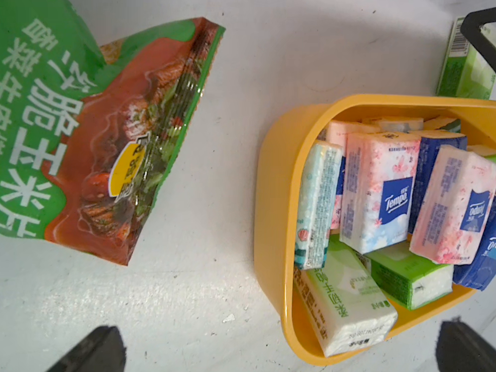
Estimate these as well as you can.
Q1. L/R offset to the yellow plastic storage box seen at (488, 122) from the tips (inches)?
A1. 7.4 inches to the right

Q2. Give the along-axis distance from the fingertip plane to the yellow plastic storage box seen at (488, 122). (in inches)
A2. 8.1 inches

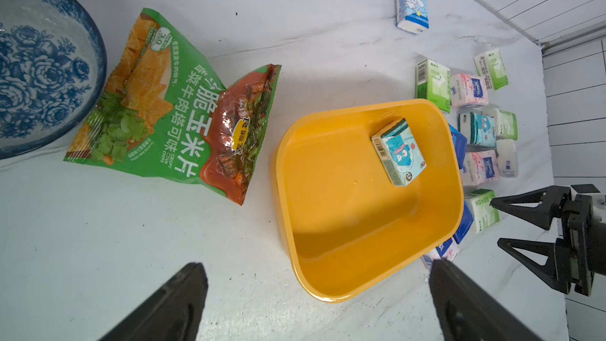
Q3. L/R offset to the snack bag seen at (176, 128) from the tips (inches)?
A3. 4.1 inches to the left

Q4. Give the along-axis distance from the fingertip plane to the snack bag seen at (176, 128). (in inches)
A4. 4.1 inches

